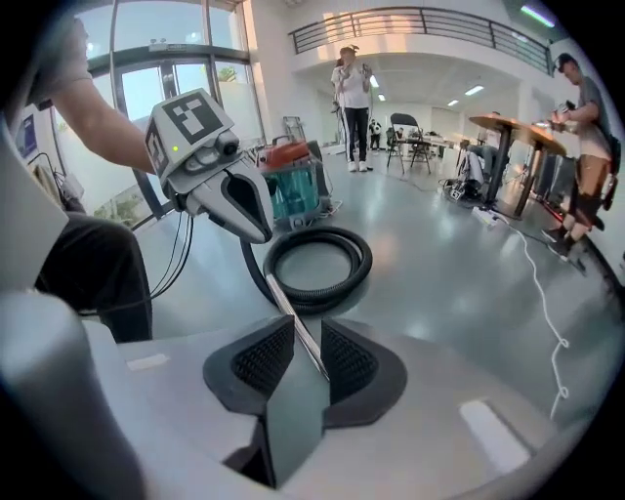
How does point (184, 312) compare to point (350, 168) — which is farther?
point (350, 168)

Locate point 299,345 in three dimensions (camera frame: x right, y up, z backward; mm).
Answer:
(-30, -283, -362)

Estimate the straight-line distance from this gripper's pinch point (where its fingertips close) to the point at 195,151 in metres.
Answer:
0.194

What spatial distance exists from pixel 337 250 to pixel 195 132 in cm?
60.4

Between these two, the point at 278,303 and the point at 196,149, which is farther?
the point at 278,303

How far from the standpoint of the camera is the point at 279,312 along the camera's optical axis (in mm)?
446

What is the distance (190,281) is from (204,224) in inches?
28.13

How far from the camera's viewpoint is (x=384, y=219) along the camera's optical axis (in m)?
0.792

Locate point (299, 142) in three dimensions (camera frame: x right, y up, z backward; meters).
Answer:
(-0.050, 0.483, -0.619)

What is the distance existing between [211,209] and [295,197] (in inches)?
22.53

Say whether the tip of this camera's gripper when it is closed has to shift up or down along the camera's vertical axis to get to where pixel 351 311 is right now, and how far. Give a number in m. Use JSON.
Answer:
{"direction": "down", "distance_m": 0.155}

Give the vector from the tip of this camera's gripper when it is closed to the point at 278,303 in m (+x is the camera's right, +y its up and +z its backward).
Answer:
(-0.092, -0.135, -0.336)

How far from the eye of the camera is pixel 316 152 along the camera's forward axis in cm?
79.6

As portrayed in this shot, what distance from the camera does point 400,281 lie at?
47.1 cm

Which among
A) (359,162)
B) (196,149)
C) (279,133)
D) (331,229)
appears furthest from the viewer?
(279,133)

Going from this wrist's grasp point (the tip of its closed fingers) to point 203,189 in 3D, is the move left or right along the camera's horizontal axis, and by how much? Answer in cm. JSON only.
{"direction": "left", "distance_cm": 10.8}

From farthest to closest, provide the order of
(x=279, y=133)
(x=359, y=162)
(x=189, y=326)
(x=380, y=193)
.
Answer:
(x=279, y=133)
(x=359, y=162)
(x=380, y=193)
(x=189, y=326)

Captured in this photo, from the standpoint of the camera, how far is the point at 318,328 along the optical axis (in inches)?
15.50

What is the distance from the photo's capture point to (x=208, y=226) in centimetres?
106.1

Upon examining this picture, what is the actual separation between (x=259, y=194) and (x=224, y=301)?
0.494 metres

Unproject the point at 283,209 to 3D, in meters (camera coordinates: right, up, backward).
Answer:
(-0.131, 0.171, -0.717)

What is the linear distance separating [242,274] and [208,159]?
542 mm

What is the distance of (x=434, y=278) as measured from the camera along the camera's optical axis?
1.479 ft

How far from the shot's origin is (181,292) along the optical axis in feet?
1.776

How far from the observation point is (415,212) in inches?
32.12

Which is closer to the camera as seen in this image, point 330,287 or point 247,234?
point 247,234

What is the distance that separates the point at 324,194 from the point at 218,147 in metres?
0.867
